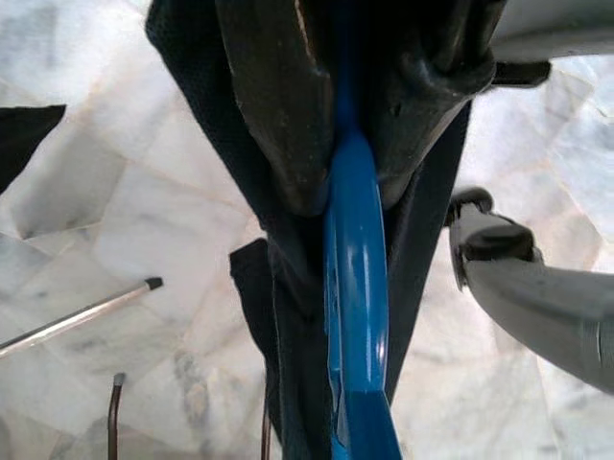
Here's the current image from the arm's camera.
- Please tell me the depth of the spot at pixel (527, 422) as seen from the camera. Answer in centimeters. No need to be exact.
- It's about 98 centimeters away.
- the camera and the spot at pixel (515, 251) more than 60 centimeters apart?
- no
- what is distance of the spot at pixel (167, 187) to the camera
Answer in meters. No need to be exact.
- The camera is 0.86 meters from the spot at pixel (167, 187).
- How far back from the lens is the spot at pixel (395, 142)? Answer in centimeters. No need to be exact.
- Approximately 7 centimeters.
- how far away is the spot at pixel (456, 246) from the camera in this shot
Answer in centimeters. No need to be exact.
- Its depth is about 50 centimeters.
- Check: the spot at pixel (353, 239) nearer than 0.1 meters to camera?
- yes
